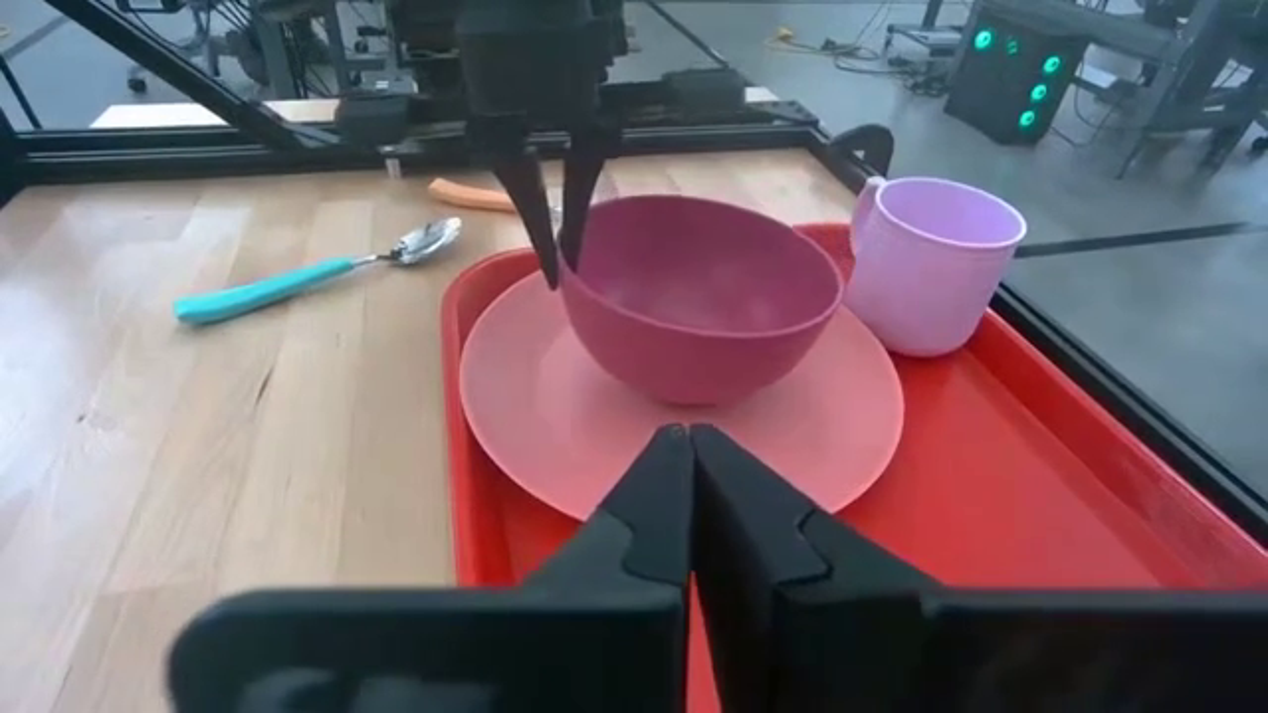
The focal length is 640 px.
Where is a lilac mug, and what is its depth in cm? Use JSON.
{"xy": [940, 284], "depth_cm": 36.4}
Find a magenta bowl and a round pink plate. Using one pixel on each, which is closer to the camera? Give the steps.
Magenta bowl: at (702, 290), depth ≈ 39.1 cm
Round pink plate: at (561, 422), depth ≈ 34.8 cm
Compare the depths: 34.8 < 39.1
Closer: round pink plate
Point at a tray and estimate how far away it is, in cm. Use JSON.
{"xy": [1023, 498], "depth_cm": 32.6}
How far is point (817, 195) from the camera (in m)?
0.587
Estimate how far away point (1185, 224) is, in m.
2.600
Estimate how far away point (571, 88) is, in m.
0.278
